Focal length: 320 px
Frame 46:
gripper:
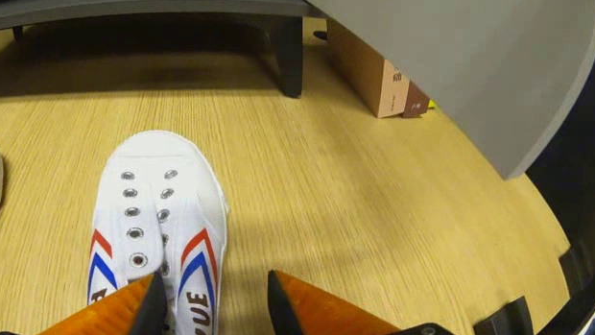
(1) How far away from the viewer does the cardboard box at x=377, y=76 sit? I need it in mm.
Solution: 357 millimetres
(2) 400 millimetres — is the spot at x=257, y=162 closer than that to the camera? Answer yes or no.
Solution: yes
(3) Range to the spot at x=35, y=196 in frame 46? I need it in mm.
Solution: 188 millimetres
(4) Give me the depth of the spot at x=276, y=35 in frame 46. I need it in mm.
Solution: 317 millimetres
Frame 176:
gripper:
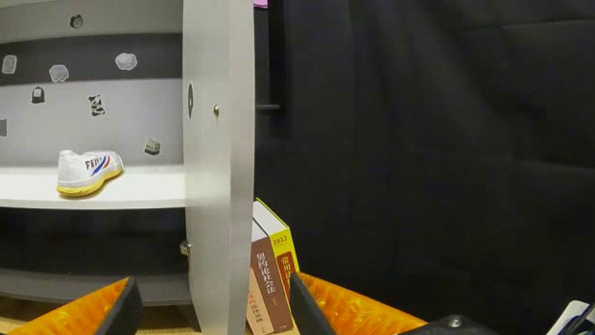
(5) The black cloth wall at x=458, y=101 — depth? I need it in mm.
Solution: 825 millimetres
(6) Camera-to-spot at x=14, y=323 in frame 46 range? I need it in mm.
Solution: 112 millimetres
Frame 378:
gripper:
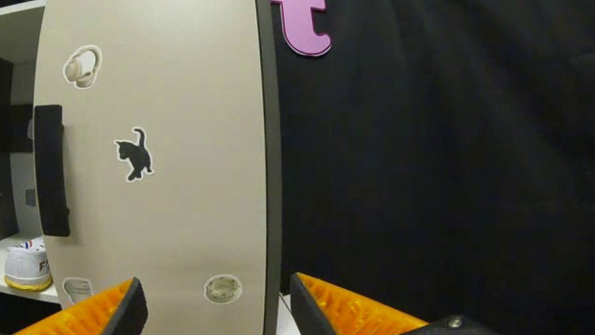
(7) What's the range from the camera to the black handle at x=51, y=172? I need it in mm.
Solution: 315 millimetres
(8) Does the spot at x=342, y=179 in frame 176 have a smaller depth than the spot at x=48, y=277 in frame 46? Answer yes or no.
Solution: no
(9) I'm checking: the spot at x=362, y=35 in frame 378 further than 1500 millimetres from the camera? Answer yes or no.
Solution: no
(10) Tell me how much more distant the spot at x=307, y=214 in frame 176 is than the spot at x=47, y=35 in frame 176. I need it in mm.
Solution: 625 millimetres
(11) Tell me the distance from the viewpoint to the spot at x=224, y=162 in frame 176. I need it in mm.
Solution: 197 millimetres
